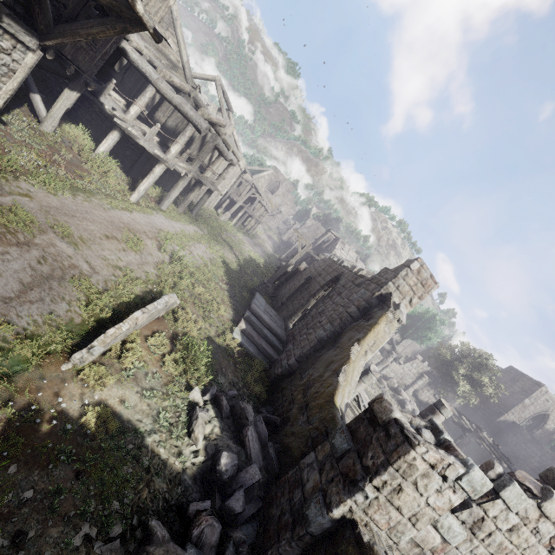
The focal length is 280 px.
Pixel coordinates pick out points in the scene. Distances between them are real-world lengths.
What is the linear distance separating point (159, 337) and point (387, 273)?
7.77 metres

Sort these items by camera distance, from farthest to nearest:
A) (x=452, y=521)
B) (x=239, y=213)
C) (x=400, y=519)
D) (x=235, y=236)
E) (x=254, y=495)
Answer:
(x=239, y=213), (x=235, y=236), (x=254, y=495), (x=452, y=521), (x=400, y=519)

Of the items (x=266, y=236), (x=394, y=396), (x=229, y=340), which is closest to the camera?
(x=229, y=340)

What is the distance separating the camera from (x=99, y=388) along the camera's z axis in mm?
5168

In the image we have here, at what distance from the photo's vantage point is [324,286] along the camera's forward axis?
50.8 ft

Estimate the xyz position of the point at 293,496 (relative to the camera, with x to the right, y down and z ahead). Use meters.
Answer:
(0.30, 4.15, 5.26)

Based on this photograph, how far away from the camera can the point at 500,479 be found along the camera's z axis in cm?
495

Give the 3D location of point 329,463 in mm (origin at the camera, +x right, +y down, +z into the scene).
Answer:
(982, 3480, 5191)

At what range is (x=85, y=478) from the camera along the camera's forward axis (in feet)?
13.8

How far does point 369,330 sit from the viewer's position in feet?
28.0

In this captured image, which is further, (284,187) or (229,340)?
(284,187)

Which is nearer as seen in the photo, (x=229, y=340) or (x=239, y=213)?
(x=229, y=340)

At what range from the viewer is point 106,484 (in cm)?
434

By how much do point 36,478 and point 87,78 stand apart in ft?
41.5

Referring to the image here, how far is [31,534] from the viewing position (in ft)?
11.2

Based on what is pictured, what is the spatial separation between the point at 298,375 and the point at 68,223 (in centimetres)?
830

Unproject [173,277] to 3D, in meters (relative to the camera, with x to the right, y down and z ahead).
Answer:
(-3.75, 0.02, 9.96)

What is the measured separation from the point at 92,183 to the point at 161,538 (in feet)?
37.0

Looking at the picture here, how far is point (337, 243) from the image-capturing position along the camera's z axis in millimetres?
48219

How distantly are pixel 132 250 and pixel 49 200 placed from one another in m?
2.45

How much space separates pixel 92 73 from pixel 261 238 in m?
42.0

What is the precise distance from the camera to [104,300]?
21.3ft

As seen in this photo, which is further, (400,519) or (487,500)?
(487,500)
